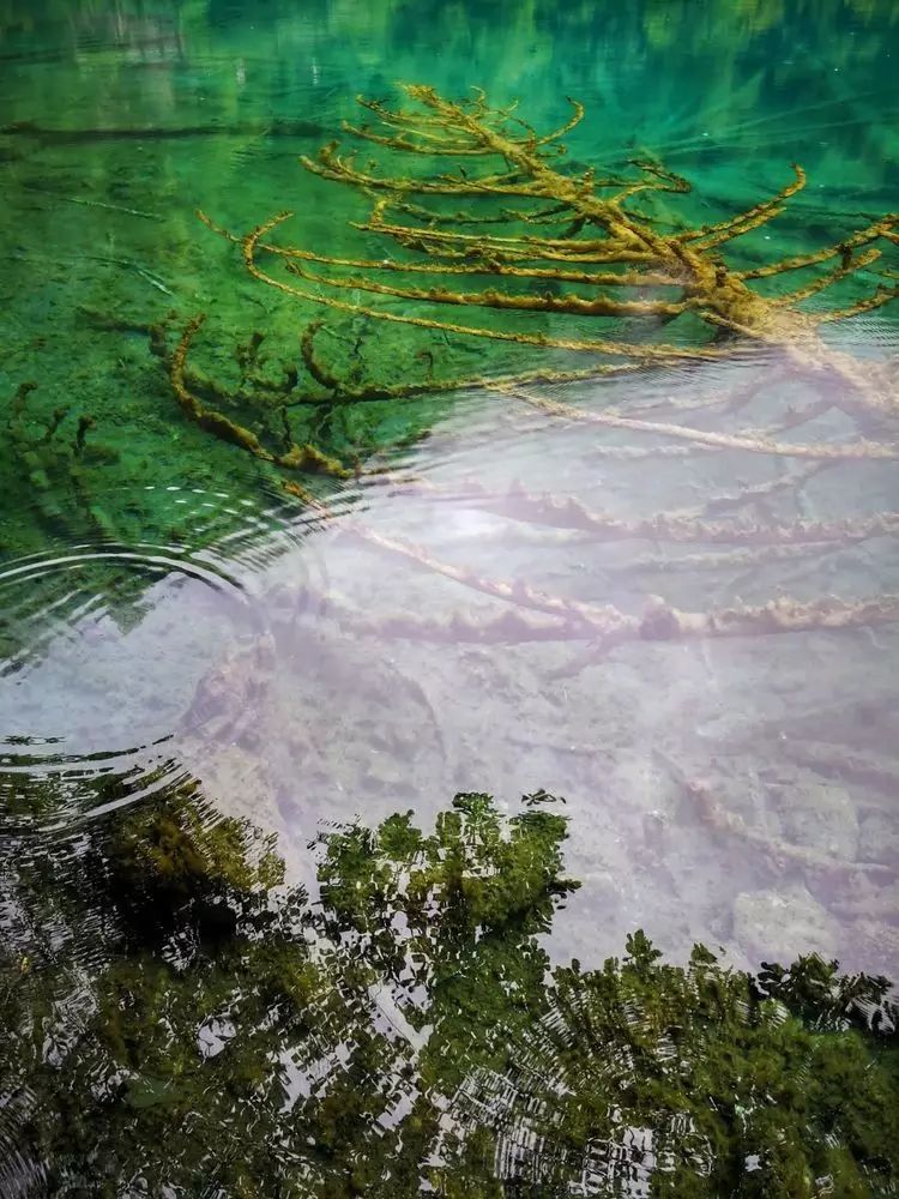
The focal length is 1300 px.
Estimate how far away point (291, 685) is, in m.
3.233
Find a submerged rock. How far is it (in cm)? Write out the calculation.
Location: (783, 925)
Edges: (734, 916), (838, 933)
Span in the image = sqrt((838 - 734)**2 + (933 - 916)**2) = 105 px
Real span ~ 22.0 cm
Depth = focal length * real span / span in the image = 1300 * 22.0 / 105 = 272.4 cm
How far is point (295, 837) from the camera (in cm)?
288.9
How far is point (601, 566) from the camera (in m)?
3.638
